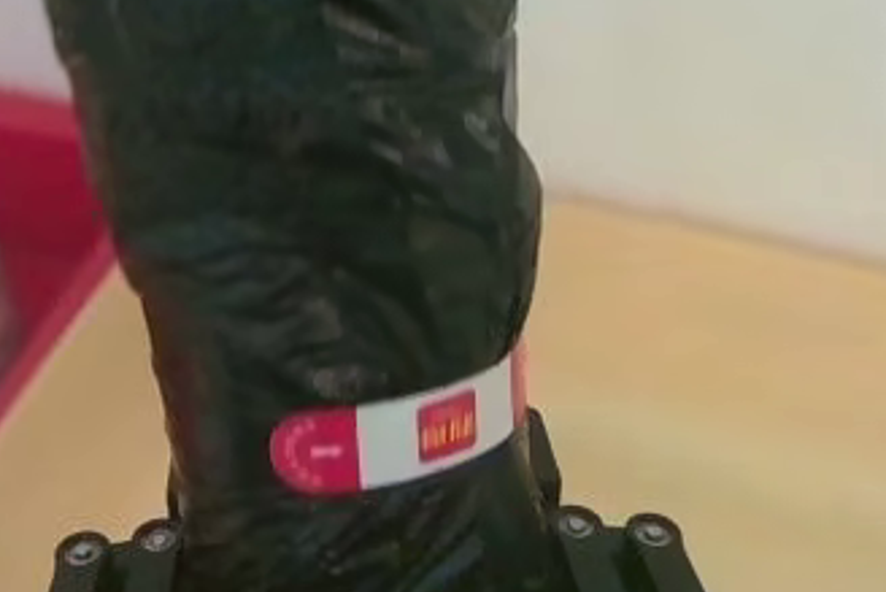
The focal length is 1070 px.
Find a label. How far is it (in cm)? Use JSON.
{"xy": [401, 441], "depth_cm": 11.4}
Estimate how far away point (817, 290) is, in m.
0.277
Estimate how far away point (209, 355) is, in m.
0.111
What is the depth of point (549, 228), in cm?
30.0
